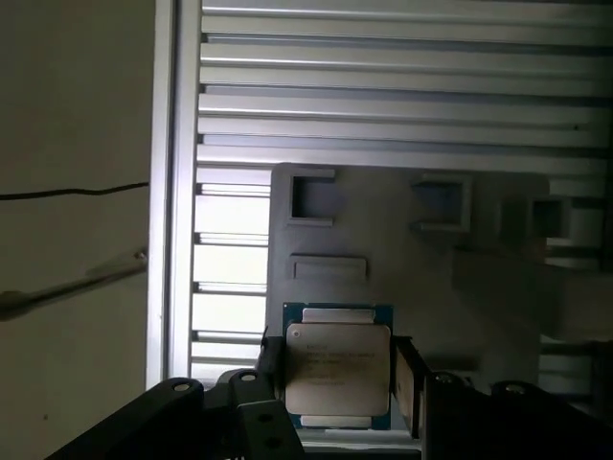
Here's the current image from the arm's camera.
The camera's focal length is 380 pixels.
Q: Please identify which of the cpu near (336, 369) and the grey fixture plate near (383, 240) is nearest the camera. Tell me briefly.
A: The cpu, by the look of it.
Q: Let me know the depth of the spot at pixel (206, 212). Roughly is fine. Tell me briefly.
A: Around 30 centimetres.
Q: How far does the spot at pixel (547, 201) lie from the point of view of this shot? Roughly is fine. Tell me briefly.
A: The depth is 26 centimetres.
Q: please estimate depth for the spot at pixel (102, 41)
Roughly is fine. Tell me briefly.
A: 112 centimetres from the camera.
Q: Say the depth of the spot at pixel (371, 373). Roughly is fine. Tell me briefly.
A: The camera is 15 centimetres from the spot at pixel (371, 373).
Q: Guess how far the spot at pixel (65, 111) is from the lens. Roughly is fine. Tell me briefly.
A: 113 centimetres or so.
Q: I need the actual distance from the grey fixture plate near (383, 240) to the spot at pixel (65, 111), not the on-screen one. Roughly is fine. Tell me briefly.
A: My estimate is 120 centimetres.
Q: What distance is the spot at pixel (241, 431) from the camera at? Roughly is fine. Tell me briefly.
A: 9 centimetres, roughly.
